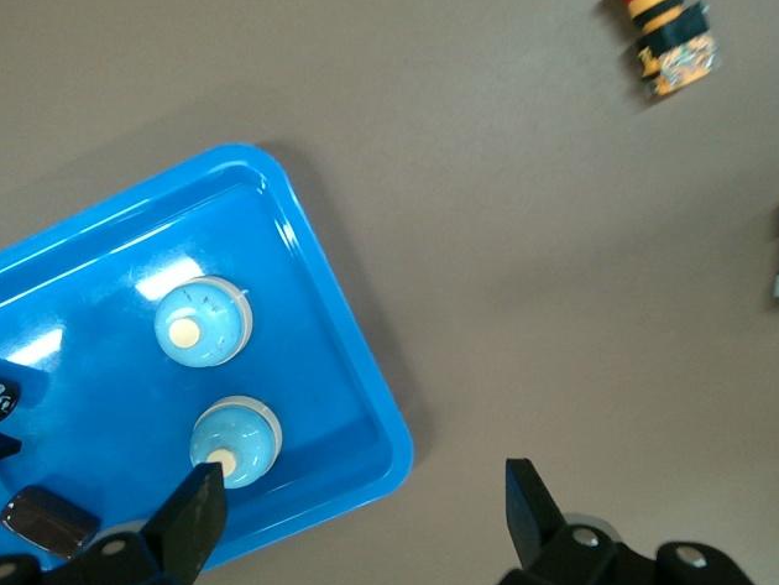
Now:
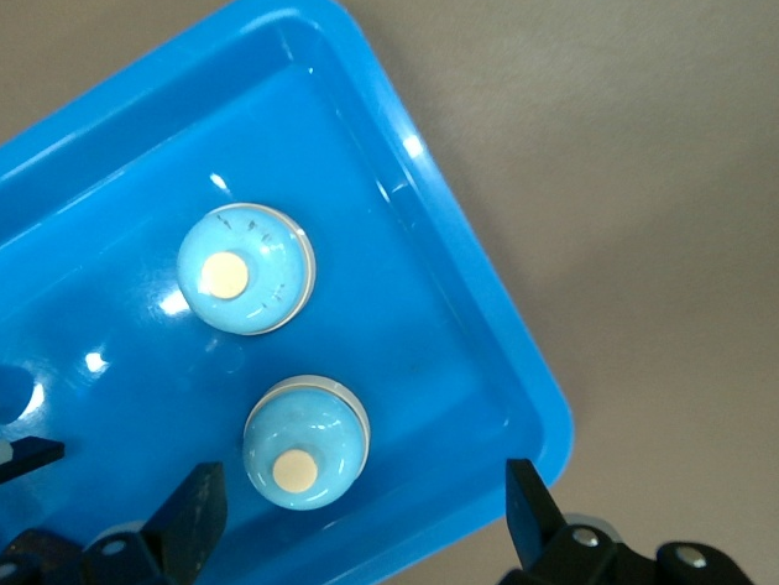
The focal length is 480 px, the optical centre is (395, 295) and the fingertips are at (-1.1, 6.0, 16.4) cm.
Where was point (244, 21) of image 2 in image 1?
[210, 166]
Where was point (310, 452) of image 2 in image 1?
[233, 451]
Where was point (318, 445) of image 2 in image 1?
[239, 447]
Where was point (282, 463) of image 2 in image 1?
[213, 456]
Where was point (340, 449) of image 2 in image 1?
[255, 450]
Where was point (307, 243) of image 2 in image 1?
[245, 304]
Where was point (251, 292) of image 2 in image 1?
[201, 344]
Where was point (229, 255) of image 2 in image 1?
[187, 320]
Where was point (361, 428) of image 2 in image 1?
[273, 436]
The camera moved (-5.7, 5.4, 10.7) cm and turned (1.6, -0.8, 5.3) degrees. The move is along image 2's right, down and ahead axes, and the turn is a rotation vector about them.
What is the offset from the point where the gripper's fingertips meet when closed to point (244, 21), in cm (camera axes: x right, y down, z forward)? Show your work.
In image 1: (210, 166)
Lens distortion: small
Corrected for the turn = (210, 166) rotated by (-1.6, 0.8, -5.3) degrees = (208, 198)
Disparity in y = 198 - 21 = 177 px
Pixels from centre = 198 - 295 = -97 px
Depth = (focal length * move down - pixels from centre * move ahead) / disparity = (480 * 5.4 - (-97) * 10.7) / 177 = (2592 - (-1037.9)) / 177 = 3629.9 / 177 = 20.5 cm
Right of the camera: about -6.6 cm
Down from the camera: about -11.8 cm
Offset = (right, down, depth) - fingertips = (-6.6, -11.8, 20.5) - (-1.1, 6.0, 16.4) = (-5.5, -17.8, 4.1) cm
Between the fingers? no
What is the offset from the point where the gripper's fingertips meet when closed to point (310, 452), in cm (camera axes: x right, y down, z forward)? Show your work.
In image 1: (233, 451)
Lens distortion: small
Corrected for the turn = (233, 451) rotated by (-1.6, 0.8, -5.3) degrees = (255, 479)
Disparity in x = 255 - 310 = -55 px
Pixels from centre = 255 - 395 = -140 px
Depth = (focal length * move right - pixels from centre * move ahead) / disparity = (480 * (-5.7) - (-140) * 10.7) / (-55) = (-2736 - (-1498)) / (-55) = -1238 / (-55) = 22.5 cm
Right of the camera = (x - centre x) * depth / focal length = (310 - 395) * 22.5 / 480 = -4.0 cm
Down from the camera = (y - centre y) * depth / focal length = (452 - 295) * 22.5 / 480 = 7.4 cm
Offset = (right, down, depth) - fingertips = (-4.0, 7.4, 22.5) - (-1.1, 6.0, 16.4) = (-2.9, 1.4, 6.1) cm
Between the fingers? no
